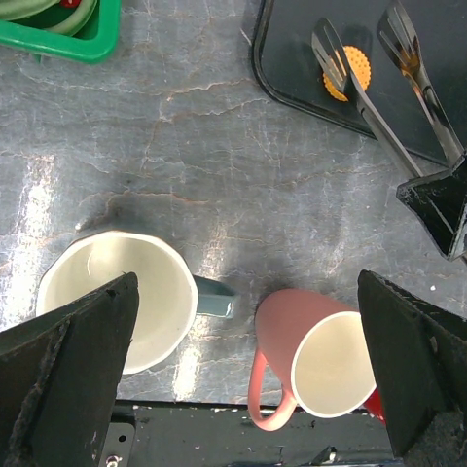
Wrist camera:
Input: Annotating this image, I draw a line starting at the orange biscuit located at [357, 58] and ending at the gripper. Does it head right or left?
Output: left
Input: If the gripper moved sideways into the orange biscuit located at [357, 58], which side of the gripper, right or left, would trail behind the contact, as the camera sees it?
Output: left
